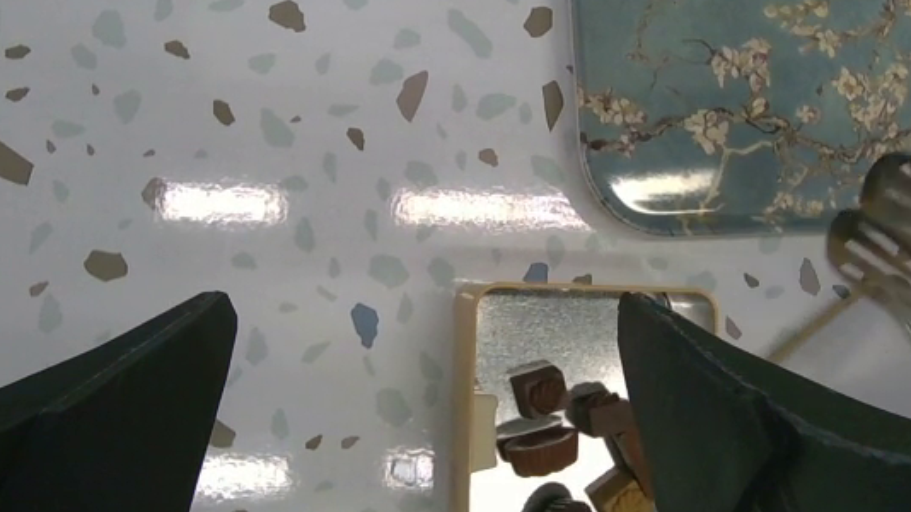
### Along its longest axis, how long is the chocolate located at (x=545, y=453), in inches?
about 1.3in

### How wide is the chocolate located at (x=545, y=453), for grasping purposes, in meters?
about 0.019m

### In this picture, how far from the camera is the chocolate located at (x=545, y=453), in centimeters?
about 30.6cm

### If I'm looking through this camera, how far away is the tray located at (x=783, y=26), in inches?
about 14.6in

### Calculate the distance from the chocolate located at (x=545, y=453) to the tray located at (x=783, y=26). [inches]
about 10.5in

